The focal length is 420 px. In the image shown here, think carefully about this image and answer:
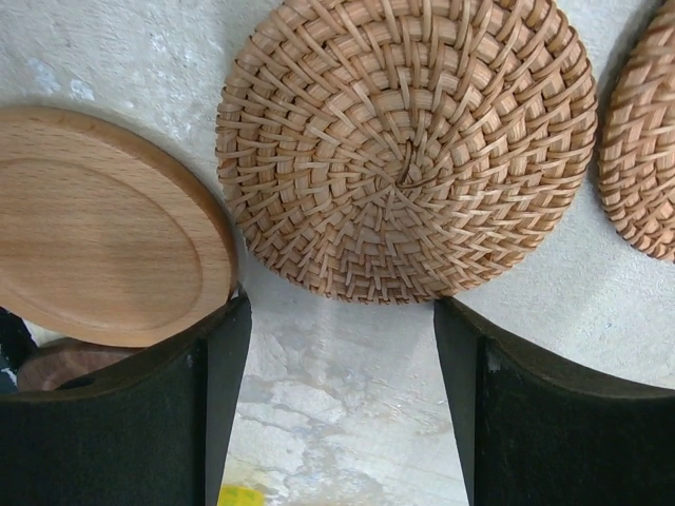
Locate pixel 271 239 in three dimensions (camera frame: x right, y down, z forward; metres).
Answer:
(-0.021, -0.005, 0.119)

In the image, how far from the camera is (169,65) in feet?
0.313

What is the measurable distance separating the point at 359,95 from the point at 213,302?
0.086 m

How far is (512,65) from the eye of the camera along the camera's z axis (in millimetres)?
89

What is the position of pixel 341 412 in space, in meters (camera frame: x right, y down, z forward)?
(-0.002, 0.076, 0.204)

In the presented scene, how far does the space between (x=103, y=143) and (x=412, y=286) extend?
9.5 centimetres

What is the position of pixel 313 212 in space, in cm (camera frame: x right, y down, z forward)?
(-0.8, -1.3, 11.5)

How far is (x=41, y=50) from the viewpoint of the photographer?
93 millimetres

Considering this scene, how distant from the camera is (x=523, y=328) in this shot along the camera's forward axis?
160mm

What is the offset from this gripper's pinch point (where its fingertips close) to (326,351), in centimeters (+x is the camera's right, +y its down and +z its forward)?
(-0.6, 2.2, 2.0)

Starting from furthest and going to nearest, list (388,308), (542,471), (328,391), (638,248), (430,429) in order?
1. (430,429)
2. (328,391)
3. (388,308)
4. (638,248)
5. (542,471)

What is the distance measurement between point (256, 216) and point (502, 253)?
0.071 meters

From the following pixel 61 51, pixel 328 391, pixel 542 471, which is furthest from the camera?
pixel 328 391

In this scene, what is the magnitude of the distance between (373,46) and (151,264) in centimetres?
9.3

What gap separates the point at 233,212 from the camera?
0.113 meters

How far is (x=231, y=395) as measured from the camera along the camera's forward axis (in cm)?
12.4

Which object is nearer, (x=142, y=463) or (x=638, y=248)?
(x=142, y=463)

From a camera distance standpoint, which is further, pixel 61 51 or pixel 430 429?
pixel 430 429

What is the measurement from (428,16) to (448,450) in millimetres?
222

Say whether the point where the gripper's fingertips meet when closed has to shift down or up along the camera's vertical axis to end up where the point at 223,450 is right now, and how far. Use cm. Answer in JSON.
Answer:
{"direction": "down", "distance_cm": 3.9}

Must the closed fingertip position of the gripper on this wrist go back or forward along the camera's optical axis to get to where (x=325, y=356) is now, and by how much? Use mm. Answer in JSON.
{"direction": "forward", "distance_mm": 23}

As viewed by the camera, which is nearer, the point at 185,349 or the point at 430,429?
the point at 185,349

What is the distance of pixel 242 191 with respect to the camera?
110 millimetres

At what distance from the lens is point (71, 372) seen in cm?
16.9

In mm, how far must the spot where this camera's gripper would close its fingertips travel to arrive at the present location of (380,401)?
72

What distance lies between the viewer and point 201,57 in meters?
0.094
